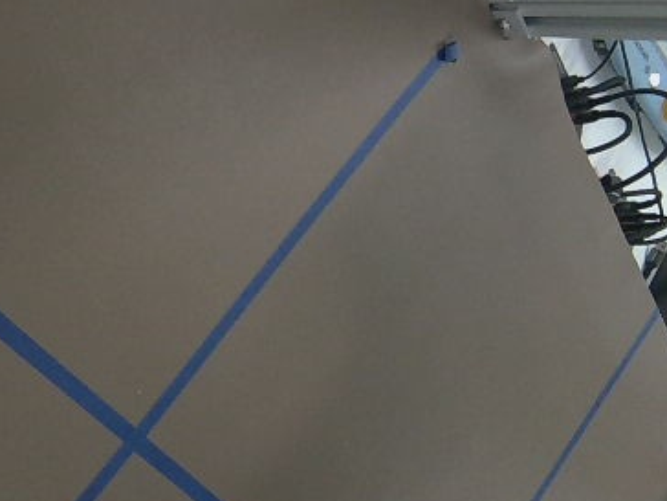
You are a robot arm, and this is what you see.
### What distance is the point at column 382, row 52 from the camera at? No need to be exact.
~55 centimeters

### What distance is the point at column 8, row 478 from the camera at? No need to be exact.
~44 centimeters

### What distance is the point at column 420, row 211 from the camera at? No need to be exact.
~60 centimeters

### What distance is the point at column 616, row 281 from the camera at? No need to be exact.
~80 centimeters

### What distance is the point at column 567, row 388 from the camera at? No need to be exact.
~78 centimeters

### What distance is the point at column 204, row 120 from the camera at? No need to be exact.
~47 centimeters

